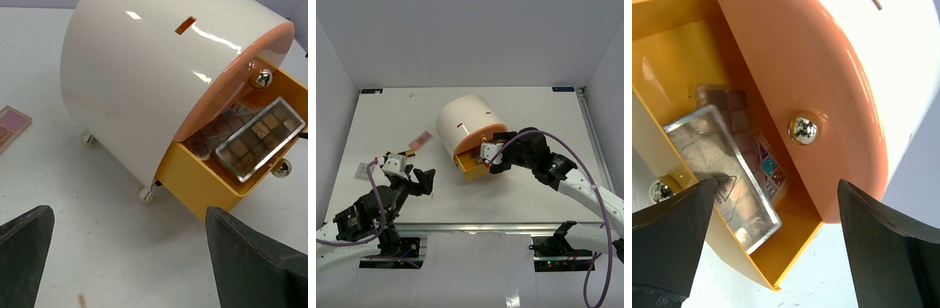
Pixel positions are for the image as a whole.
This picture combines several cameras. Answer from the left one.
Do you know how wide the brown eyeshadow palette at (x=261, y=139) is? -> 4.8 cm
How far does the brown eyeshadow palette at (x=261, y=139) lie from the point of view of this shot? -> 34.4 cm
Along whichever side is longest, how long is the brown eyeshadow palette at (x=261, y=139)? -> 10.7 cm
